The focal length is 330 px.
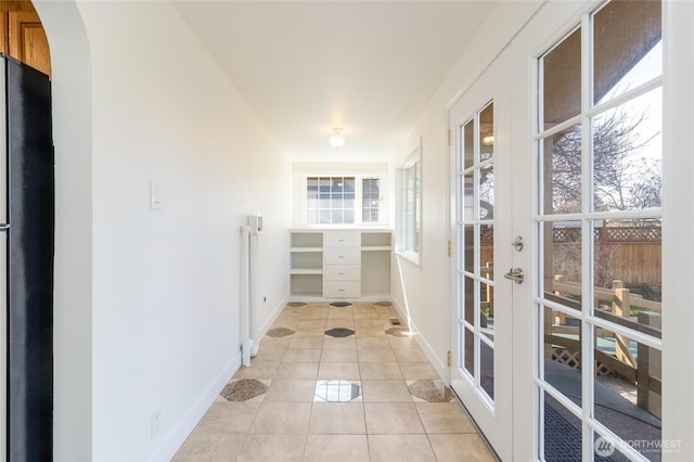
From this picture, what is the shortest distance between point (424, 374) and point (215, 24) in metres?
2.73

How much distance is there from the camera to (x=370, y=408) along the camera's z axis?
2.14m

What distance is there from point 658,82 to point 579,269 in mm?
579

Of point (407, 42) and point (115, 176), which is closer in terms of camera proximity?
point (115, 176)

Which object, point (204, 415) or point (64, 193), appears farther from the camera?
point (204, 415)

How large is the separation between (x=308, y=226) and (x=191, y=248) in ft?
12.6

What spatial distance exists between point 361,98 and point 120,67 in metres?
1.93

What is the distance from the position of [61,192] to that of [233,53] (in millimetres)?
1390

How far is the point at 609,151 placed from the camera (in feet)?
3.29

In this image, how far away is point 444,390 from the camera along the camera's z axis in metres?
2.35

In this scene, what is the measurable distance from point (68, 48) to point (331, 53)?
4.57 feet

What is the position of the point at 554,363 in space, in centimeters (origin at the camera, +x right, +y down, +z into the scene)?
(79, 50, 127)

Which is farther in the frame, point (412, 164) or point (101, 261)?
point (412, 164)

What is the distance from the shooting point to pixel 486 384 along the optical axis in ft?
6.07

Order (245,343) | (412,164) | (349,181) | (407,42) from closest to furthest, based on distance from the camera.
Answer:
(407,42) < (245,343) < (412,164) < (349,181)

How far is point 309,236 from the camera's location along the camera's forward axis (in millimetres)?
5613

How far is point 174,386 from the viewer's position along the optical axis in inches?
67.2

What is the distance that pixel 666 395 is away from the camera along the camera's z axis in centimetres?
81

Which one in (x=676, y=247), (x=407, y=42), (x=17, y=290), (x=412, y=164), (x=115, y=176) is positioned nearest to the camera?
(x=676, y=247)

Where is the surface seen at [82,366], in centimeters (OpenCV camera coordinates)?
(-90, 46, 114)

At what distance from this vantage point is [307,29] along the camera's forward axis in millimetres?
1854

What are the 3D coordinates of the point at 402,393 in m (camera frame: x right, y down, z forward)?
(0.39, 1.14, 2.34)

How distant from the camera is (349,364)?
2.82 meters
